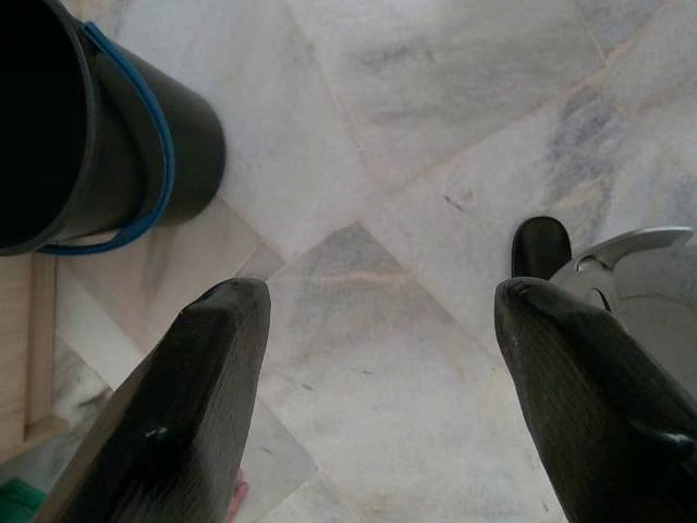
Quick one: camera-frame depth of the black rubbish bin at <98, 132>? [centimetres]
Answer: 43
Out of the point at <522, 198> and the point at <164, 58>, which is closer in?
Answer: point at <522, 198>
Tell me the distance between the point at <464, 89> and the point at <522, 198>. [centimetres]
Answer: 17
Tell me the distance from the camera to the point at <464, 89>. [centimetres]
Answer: 59
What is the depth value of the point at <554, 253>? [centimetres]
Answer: 55
